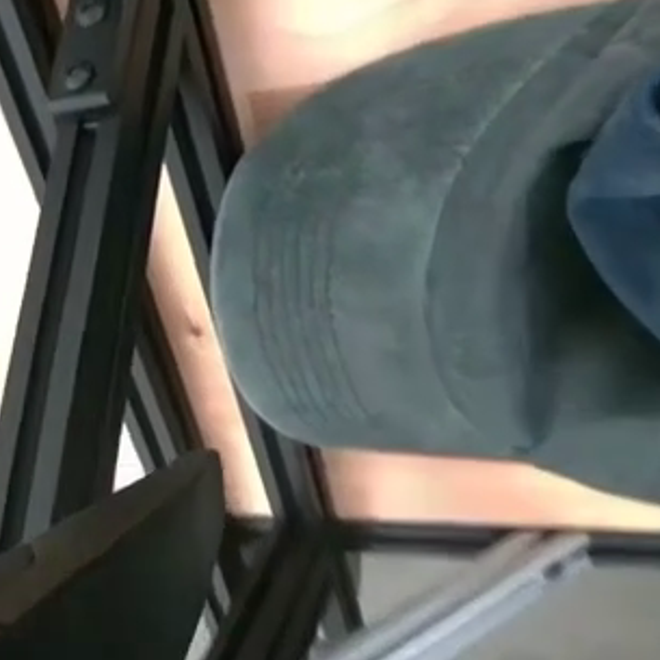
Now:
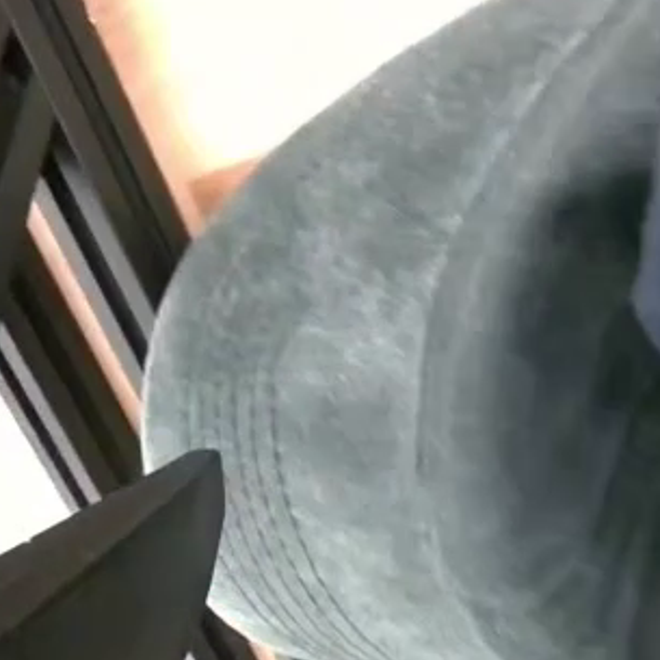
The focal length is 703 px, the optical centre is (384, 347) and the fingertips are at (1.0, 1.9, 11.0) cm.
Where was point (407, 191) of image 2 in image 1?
[436, 129]
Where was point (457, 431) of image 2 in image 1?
[457, 259]
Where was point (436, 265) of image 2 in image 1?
[453, 171]
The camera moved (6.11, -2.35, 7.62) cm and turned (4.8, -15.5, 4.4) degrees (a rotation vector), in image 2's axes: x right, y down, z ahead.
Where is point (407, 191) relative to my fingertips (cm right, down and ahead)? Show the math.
Match in image 1: (436, 129)
Lens distortion: small
Without the rotation = (436, 129) rotated by (-4.8, 15.5, -4.4) degrees = (617, 171)
Shift in x = 617 - 407 = 210 px
Pixels from centre = 617 - 384 = 233 px
Depth = (focal length * move right - pixels from centre * move ahead) / shift = (703 * 6.11 - 233 * 7.62) / 210 = (4295.33 - 1775.46) / 210 = 2519.87 / 210 = 12.0 cm
Right of the camera = (x - centre x) * depth / focal length = (407 - 384) * 12.0 / 703 = 0.4 cm
Down from the camera = (y - centre y) * depth / focal length = (191 - 347) * 12.0 / 703 = -2.7 cm
From the fingertips = (right, down, depth) - fingertips = (0.4, -2.7, 12.0) - (1.0, 1.9, 11.0) = (-0.6, -4.6, 1.0) cm
Between the fingers? no
